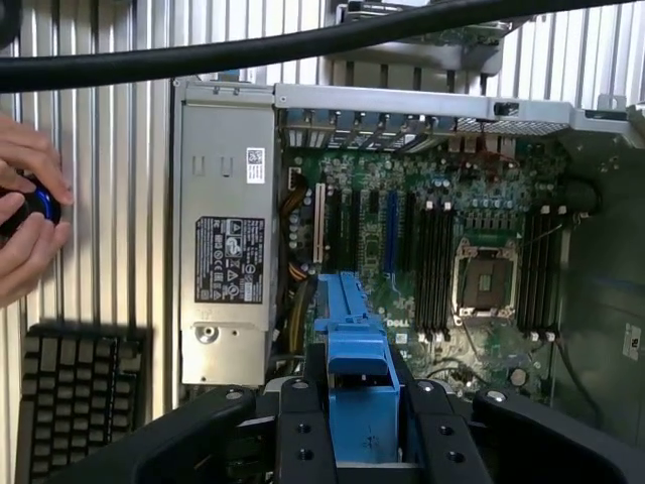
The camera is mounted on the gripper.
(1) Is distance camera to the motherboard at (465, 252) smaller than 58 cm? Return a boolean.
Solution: true
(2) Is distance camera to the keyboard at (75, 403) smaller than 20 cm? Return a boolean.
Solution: false
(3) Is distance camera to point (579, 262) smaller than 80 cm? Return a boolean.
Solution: true
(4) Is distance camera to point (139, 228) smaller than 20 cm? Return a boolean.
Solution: false
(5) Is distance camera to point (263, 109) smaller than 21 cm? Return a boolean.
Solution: false
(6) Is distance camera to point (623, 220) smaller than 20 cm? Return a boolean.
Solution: false
